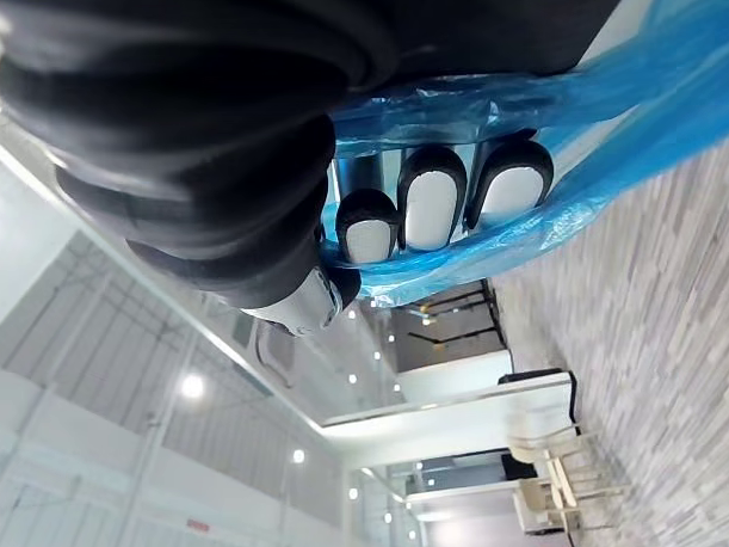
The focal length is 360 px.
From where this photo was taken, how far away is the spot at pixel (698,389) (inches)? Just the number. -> 51.1
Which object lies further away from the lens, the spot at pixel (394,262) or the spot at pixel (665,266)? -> spot at pixel (665,266)
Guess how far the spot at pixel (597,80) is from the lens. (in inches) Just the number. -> 3.4
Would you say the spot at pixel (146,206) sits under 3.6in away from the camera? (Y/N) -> Y
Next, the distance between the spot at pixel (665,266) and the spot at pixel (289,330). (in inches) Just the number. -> 64.5
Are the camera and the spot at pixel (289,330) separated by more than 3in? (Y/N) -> Y
